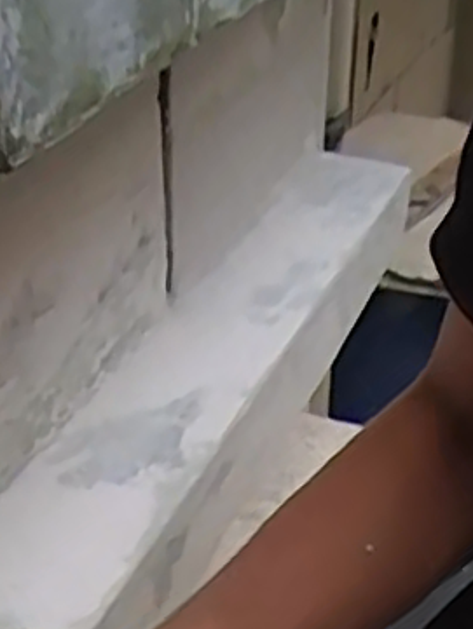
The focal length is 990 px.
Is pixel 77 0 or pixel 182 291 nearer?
pixel 77 0

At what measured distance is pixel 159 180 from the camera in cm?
62.0

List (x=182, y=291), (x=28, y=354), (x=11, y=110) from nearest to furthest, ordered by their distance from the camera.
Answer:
(x=11, y=110)
(x=28, y=354)
(x=182, y=291)

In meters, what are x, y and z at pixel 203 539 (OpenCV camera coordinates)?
(-0.019, 0.126, 0.541)

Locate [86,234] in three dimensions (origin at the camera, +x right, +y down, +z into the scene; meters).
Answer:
(-0.080, -0.041, 0.539)

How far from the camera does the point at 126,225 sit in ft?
1.925

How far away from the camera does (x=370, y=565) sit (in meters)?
0.380

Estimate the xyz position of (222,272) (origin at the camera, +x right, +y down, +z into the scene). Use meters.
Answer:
(-0.010, -0.029, 0.737)

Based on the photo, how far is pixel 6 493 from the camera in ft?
1.613

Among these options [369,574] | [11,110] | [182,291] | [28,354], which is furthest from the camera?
[182,291]

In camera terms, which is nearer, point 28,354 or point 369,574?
point 369,574

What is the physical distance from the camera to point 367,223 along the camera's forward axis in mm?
817

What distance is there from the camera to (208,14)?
0.434 metres

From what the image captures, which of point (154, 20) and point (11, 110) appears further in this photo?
point (154, 20)

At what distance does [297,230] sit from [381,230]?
7.7 centimetres

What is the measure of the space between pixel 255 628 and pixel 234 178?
47.6 centimetres

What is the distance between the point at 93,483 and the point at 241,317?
20.7 cm

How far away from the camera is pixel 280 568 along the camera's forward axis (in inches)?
14.52

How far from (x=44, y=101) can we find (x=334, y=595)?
201 mm

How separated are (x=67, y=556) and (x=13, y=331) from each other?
0.368 feet

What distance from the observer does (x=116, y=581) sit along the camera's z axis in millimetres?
441

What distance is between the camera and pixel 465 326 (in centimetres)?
42.5

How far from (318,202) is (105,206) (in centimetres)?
33.2
